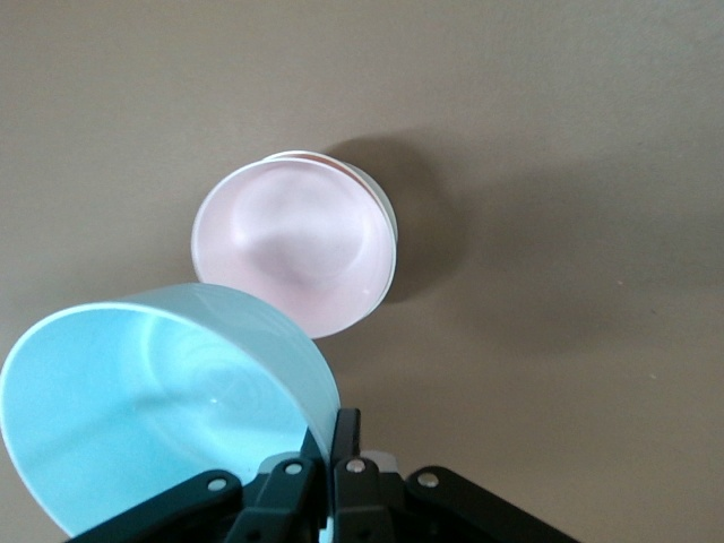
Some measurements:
Of the blue bowl at (158, 403) and the pink bowl at (294, 248), the more distant from the viewpoint is the pink bowl.
In camera coordinates, point (113, 474) has a depth of seventeen centimetres.
As the crow flies, the blue bowl at (158, 403) to the pink bowl at (294, 248) is fifteen centimetres.
Point (186, 444) has a depth from the camera of nineteen centimetres.
From where the picture was taken, point (342, 264) is about thirty centimetres away.
Point (213, 449) is at a depth of nineteen centimetres.
Taking point (525, 250) as the reference, point (358, 398) is farther away by eight centimetres.
